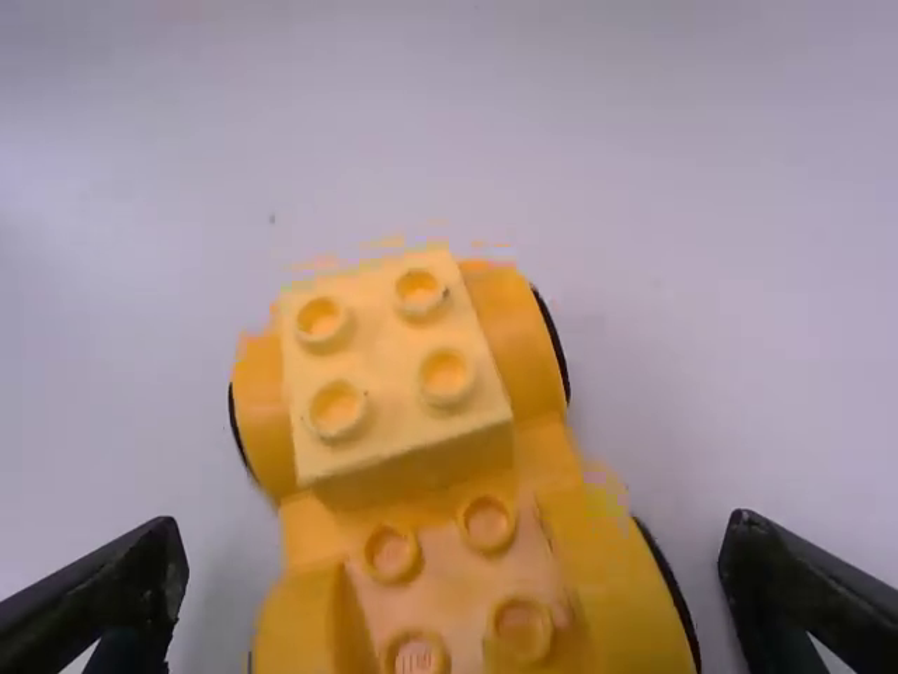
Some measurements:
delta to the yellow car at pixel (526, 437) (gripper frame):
1 cm right / 2 cm up / 1 cm forward.
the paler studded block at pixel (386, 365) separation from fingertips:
3 cm.
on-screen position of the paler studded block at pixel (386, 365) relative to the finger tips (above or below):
Above.
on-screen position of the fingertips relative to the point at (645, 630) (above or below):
Above.
